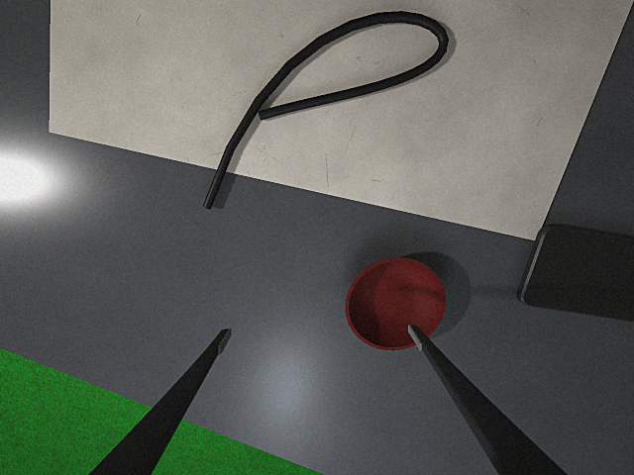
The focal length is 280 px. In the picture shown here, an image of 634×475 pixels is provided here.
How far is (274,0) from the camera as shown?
0.199m

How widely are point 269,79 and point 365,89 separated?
7.2cm

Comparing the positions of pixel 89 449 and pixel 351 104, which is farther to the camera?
pixel 89 449

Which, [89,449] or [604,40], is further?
[89,449]

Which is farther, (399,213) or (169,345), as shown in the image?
(169,345)

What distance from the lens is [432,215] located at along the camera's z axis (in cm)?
23.6

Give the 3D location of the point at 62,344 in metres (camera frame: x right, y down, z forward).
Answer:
(-0.237, 0.100, 0.259)

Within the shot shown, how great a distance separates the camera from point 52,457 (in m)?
1.172

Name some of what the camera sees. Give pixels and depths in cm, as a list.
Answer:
- phone (580, 273): 24.2 cm
- bowl (394, 303): 25.1 cm

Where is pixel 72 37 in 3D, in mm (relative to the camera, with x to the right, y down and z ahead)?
(-178, -146, 202)

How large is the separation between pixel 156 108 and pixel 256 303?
178 millimetres

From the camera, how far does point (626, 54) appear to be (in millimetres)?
213

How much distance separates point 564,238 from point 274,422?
12.47 inches

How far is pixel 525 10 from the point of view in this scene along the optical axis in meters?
0.203

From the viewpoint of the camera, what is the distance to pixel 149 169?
22.5cm

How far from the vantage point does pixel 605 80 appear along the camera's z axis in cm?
21.7

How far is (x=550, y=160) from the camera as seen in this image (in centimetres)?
22.8

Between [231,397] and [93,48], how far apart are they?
315 mm
